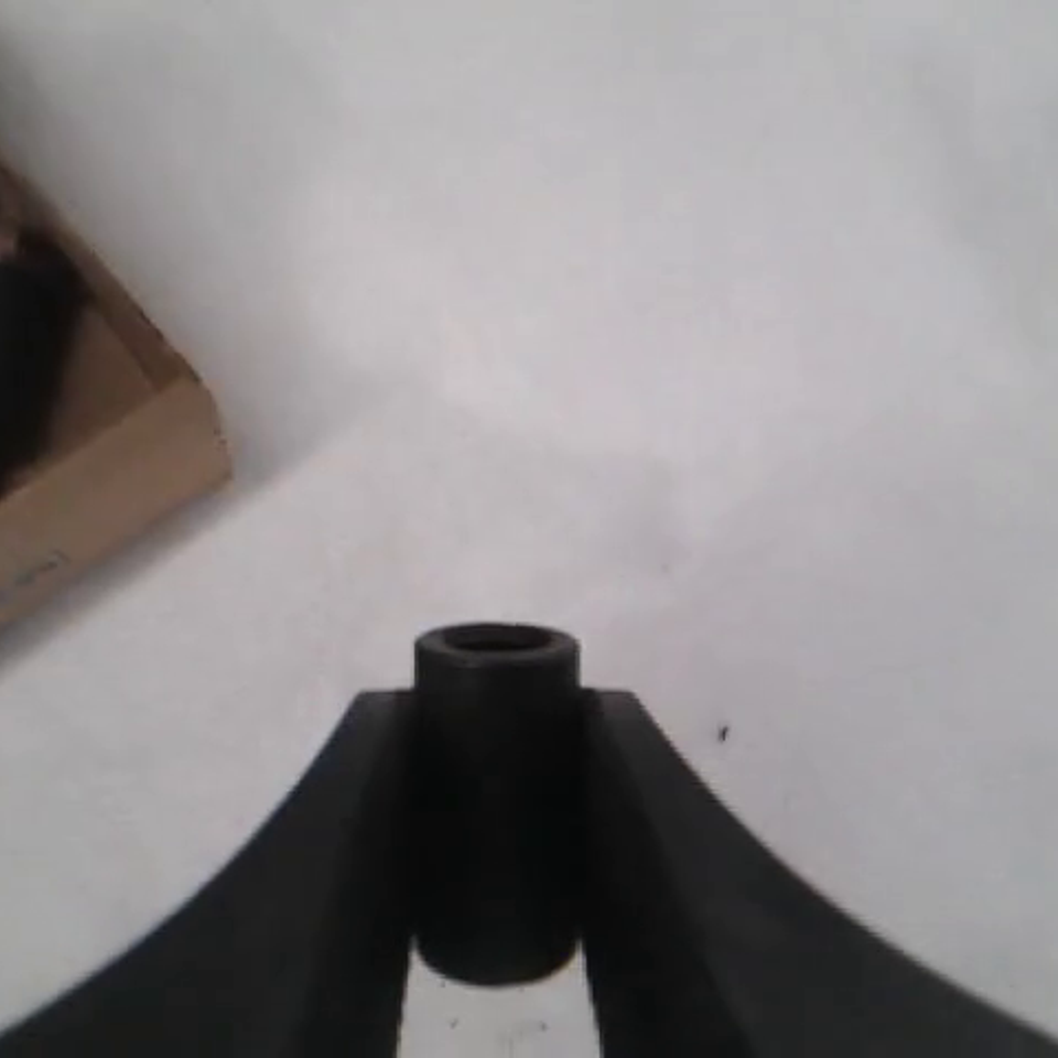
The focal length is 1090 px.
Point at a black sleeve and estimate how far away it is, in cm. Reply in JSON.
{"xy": [499, 860], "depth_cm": 10.5}
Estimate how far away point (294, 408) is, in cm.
23.6
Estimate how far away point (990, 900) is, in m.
0.234
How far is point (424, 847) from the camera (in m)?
0.107
